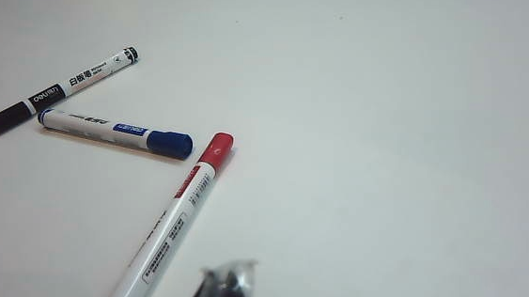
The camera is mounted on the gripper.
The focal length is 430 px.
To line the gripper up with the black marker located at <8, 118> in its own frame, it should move 0.21 m left and 0.12 m down.
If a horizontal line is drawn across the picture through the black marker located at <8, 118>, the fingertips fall below it.
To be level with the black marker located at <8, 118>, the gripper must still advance 0.24 m.
